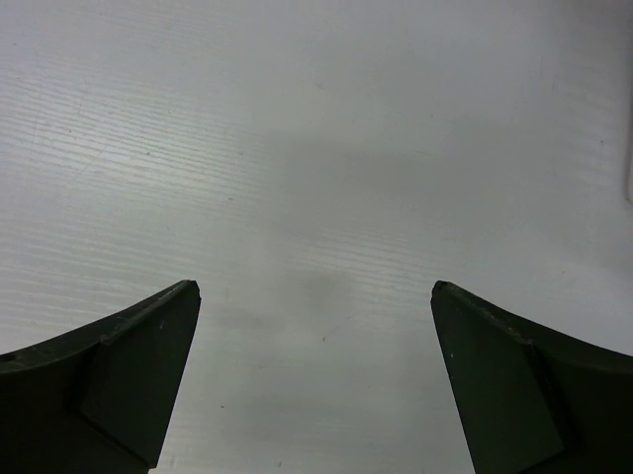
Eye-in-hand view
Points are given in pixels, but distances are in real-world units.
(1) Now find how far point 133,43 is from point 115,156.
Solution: about 0.062 m
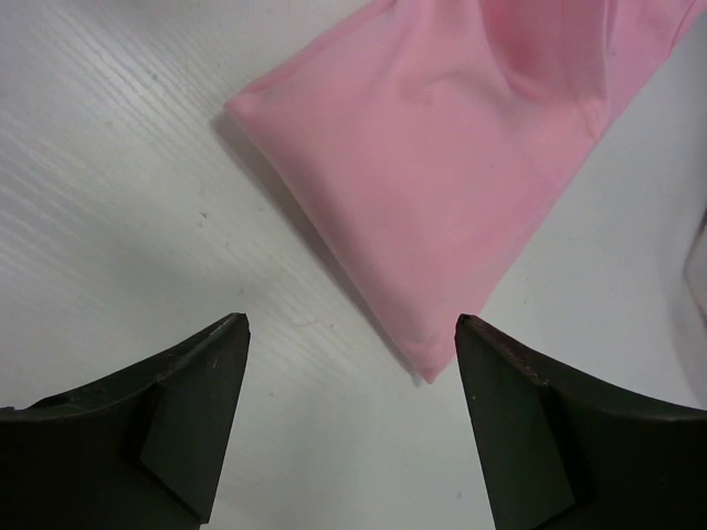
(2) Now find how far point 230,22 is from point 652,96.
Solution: about 0.378 m
